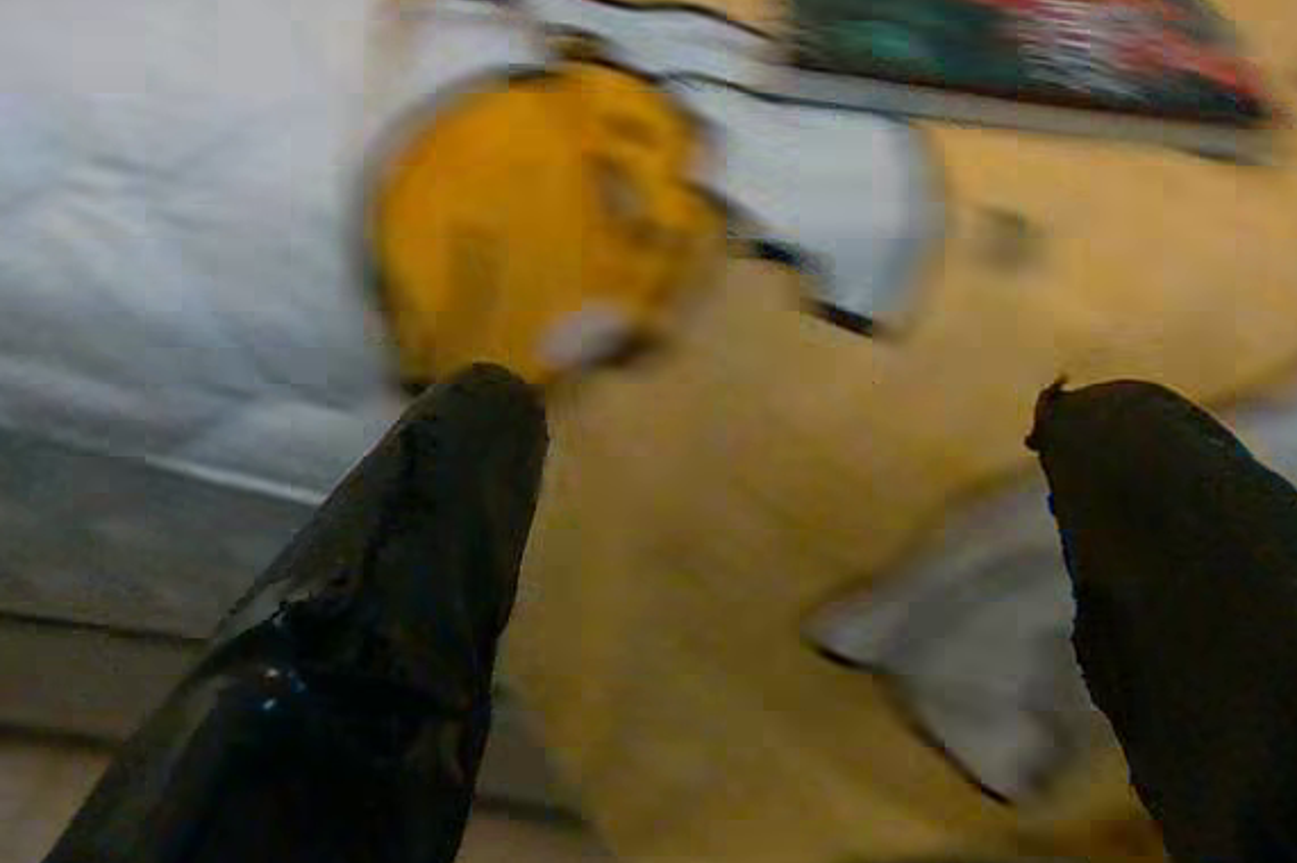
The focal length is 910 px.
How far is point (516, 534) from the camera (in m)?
0.090
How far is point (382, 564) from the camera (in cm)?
6.6
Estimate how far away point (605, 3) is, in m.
0.344
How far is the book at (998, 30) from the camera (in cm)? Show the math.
True span ≈ 19.2 cm
Edges: (786, 3), (1250, 64)
Apparent span = √((1250 - 786)² + (64 - 3)²) = 468 px
Distance = focal length · true span / apparent span = 910 · 19.2 / 468 = 37.3 cm
